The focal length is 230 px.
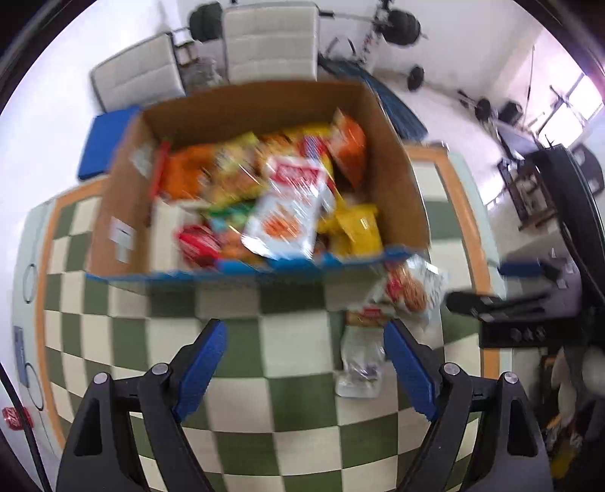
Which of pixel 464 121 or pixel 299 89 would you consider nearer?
pixel 299 89

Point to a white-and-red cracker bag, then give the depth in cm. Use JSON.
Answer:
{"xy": [287, 211], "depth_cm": 23.9}

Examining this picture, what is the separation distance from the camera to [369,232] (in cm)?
23.3

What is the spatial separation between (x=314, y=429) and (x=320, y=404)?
0.034 metres

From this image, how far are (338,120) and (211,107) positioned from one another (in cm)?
18.2

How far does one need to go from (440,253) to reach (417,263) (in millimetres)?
59

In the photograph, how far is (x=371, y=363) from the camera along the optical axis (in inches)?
9.20

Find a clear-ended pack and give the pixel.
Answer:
(359,359)

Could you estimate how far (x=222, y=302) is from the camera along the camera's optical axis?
256 mm

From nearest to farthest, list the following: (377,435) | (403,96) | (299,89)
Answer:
(377,435), (299,89), (403,96)

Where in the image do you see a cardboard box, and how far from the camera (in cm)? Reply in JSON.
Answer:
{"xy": [393, 177], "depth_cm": 22.3}

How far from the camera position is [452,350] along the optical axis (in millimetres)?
248

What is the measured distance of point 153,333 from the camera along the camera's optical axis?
0.779 ft

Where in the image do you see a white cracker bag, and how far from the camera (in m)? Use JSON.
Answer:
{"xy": [408, 291], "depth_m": 0.250}

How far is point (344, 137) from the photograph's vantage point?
0.793ft

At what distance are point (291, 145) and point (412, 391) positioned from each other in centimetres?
29.0

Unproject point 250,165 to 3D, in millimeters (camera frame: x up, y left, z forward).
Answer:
(114, 65, 262)

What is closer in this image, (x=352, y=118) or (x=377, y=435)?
(x=377, y=435)

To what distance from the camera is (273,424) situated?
0.215 m

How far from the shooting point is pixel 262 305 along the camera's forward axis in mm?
258

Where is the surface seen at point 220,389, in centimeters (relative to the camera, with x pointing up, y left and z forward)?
(-15.0, 9.6, 22.4)
